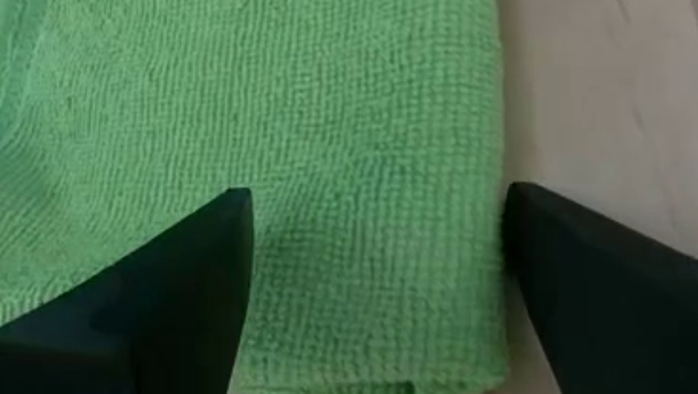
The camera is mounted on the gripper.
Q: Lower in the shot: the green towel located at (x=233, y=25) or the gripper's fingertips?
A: The gripper's fingertips
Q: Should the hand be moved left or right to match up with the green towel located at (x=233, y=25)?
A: Left
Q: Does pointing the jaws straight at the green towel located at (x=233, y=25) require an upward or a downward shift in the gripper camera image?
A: Up
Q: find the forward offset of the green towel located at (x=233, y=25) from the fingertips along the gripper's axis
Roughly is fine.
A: Around 0.04 metres
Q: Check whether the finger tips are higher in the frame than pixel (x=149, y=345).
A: Yes
